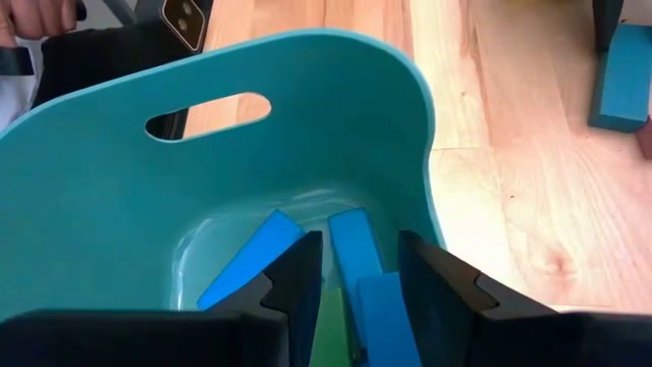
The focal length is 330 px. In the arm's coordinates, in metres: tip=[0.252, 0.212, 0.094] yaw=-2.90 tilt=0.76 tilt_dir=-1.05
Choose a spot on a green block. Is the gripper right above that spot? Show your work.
Green block: pixel (331, 351)
Where the gripper would land: (384, 269)
Offset right in the image ≈ -0.028 m
Offset up in the image ≈ -0.040 m
Image right, in the arm's axes = (cos(yaw), sin(yaw)) = (cos(-2.90), sin(-2.90)) = (-0.971, -0.239)
Image up, in the arm's axes = (-sin(yaw), cos(yaw)) = (0.239, -0.971)
Move = offset right × image right + offset up × image up = -0.028 × (-0.971, -0.239) + (-0.040) × (0.239, -0.971) = (0.018, 0.046) m
Goal = tip + move = (0.252, 0.212) + (0.018, 0.046) = (0.270, 0.258) m
Length of the move = √(0.018² + 0.046²) = 0.049 m
Lined up (within 0.02 m)? 0.049 ≥ 0.02, so no
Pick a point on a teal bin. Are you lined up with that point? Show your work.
Teal bin: pixel (134, 209)
Where the gripper would land: (384, 269)
Offset right in the image ≈ -0.134 m
Offset up in the image ≈ 0.031 m
Image right, in the arm's axes = (cos(yaw), sin(yaw)) = (cos(-2.90), sin(-2.90)) = (-0.971, -0.239)
Image up, in the arm's axes = (-sin(yaw), cos(yaw)) = (0.239, -0.971)
Move = offset right × image right + offset up × image up = -0.134 × (-0.971, -0.239) + 0.031 × (0.239, -0.971) = (0.138, 0.002) m
Goal = tip + move = (0.252, 0.212) + (0.138, 0.002) = (0.390, 0.214) m
Length of the move = √(0.138² + 0.002²) = 0.138 m
Lined up (within 0.02 m)? 0.138 ≥ 0.02, so no
